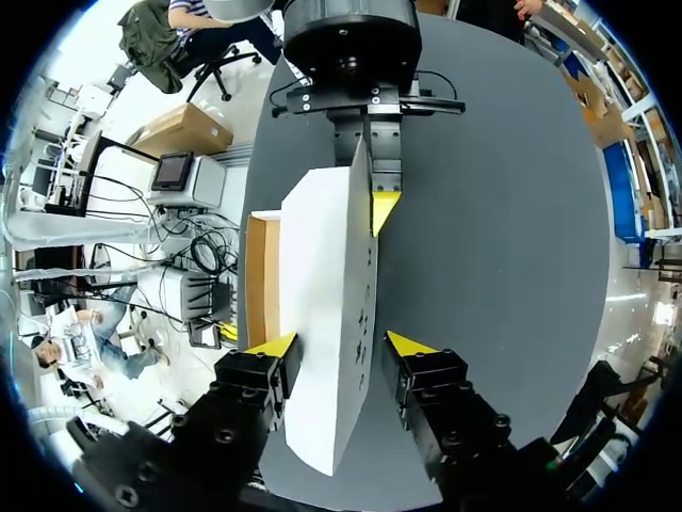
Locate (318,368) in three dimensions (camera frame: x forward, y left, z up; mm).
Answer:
(124, 16, -68)

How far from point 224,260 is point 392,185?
1049 millimetres

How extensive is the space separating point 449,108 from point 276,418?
0.200 metres

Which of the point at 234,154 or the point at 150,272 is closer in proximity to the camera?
the point at 150,272

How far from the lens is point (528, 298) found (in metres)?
0.238

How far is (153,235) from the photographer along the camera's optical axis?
0.750 m

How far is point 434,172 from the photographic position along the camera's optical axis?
0.256 metres

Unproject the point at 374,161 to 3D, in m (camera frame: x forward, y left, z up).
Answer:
(0.144, -0.021, 0.066)

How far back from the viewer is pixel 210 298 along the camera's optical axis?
1.021 m

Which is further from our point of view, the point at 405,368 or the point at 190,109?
the point at 190,109

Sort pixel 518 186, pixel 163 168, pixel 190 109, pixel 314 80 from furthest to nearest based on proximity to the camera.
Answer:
pixel 163 168 > pixel 190 109 > pixel 518 186 > pixel 314 80

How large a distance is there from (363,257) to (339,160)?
74 millimetres

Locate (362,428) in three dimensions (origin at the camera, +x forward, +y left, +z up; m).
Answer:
(0.267, -0.028, -0.259)

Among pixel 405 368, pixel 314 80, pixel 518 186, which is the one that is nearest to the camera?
pixel 405 368

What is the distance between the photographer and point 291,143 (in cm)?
27.8

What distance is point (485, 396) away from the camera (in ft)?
0.800

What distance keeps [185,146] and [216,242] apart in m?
0.605

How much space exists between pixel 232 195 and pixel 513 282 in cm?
115.0

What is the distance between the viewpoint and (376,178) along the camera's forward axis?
0.148 meters

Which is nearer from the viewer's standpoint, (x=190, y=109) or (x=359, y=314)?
(x=359, y=314)

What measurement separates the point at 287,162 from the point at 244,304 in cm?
20.3

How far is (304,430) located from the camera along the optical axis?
13.0 cm

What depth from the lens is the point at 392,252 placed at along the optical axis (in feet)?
0.863
